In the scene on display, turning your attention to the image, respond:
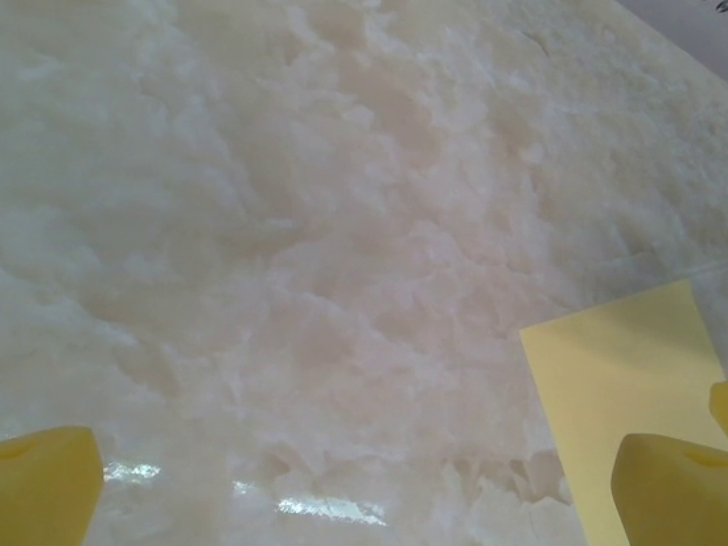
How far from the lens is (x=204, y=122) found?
244 millimetres

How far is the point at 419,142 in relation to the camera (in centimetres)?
30.9

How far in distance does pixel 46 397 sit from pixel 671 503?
0.632 feet

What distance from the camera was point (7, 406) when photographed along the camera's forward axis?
0.18 metres

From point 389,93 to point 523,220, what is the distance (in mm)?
116

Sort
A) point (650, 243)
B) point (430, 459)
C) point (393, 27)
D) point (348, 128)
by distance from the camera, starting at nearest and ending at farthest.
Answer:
point (430, 459), point (348, 128), point (393, 27), point (650, 243)

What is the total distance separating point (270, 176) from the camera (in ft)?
0.83

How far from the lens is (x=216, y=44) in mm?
260

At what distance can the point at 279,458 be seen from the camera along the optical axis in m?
0.22

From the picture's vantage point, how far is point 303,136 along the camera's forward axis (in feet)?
0.88

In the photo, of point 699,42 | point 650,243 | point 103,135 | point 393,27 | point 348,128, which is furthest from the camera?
point 699,42

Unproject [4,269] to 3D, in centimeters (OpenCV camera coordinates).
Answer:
(-13.3, -0.1, 18.9)

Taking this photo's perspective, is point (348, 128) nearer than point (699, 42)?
Yes

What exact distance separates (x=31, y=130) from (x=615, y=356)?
34.4 cm

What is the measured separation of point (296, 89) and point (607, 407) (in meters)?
0.26

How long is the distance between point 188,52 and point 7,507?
0.23 meters

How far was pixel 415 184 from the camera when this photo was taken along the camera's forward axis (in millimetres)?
298

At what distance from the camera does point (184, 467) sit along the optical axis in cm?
20.0

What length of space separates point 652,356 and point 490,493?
0.17 meters

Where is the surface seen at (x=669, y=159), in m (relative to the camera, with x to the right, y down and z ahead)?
(0.261, -0.097, 0.445)

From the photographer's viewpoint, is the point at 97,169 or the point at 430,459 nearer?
the point at 97,169

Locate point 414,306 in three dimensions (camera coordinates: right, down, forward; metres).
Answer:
(0.026, 0.017, 0.273)
